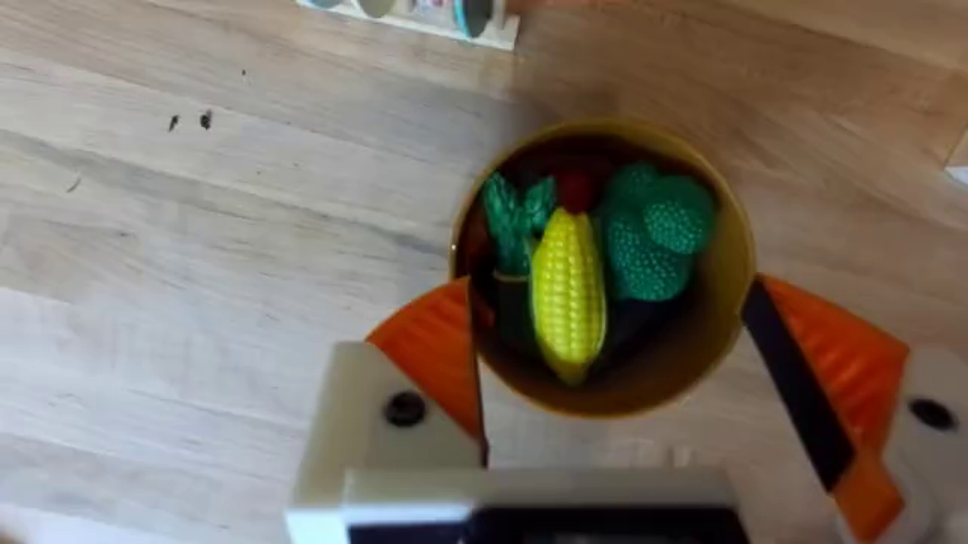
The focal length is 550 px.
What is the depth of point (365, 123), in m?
0.329
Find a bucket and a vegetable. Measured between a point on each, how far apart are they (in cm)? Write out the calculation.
Bucket: at (726, 302), depth: about 26.1 cm
Vegetable: at (567, 292), depth: about 23.6 cm
Gap in the image plane: about 7.9 cm
Depth gap = 26.1 - 23.6 = 2.5 cm
Total distance = sqrt(gap in the image plane^2 + depth gap^2) = sqrt(7.9^2 + 2.5^2) = 8.3 cm
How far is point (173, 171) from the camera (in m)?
0.328
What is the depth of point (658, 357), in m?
0.286
